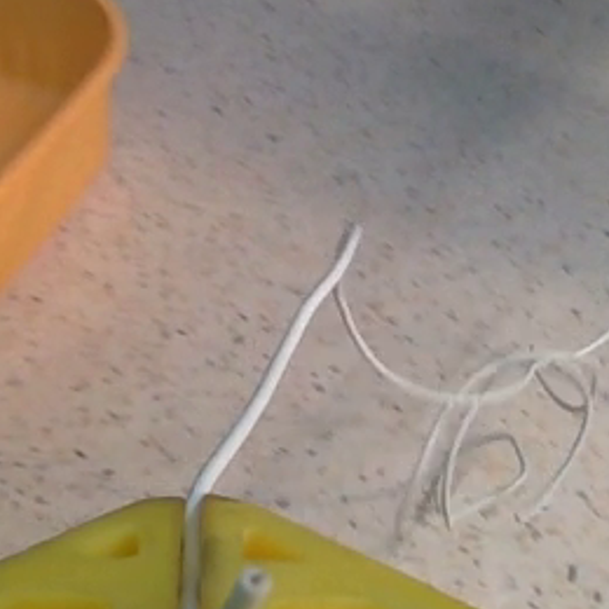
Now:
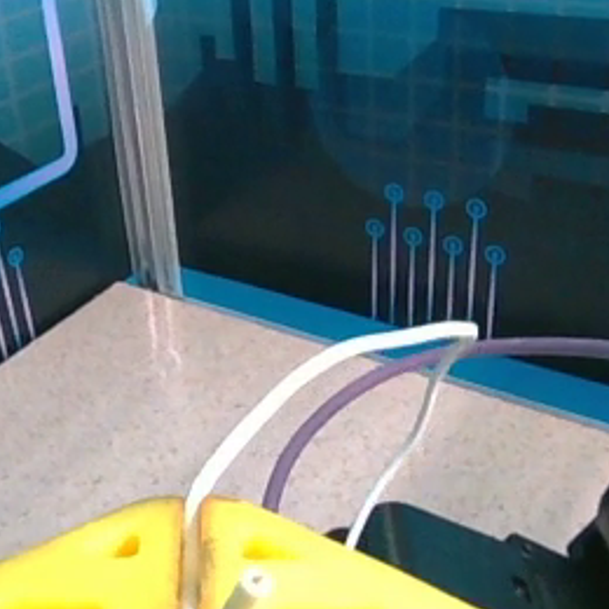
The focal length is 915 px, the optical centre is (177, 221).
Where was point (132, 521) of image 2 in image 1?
on the gripper
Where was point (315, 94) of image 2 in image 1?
out of view
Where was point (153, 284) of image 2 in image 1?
out of view
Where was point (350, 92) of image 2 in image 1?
out of view
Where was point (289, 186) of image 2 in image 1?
out of view
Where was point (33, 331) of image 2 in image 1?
out of view
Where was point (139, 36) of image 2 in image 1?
out of view
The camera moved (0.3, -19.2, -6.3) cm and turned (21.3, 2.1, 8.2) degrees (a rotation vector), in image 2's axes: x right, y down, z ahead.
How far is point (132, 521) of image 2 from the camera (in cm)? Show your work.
Match in image 1: it moves with the camera, so can't triangulate
Estimated depth ≈ 8.4 cm
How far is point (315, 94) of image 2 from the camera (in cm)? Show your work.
Match in image 1: out of view, so can't triangulate
Estimated depth ≈ 80.7 cm
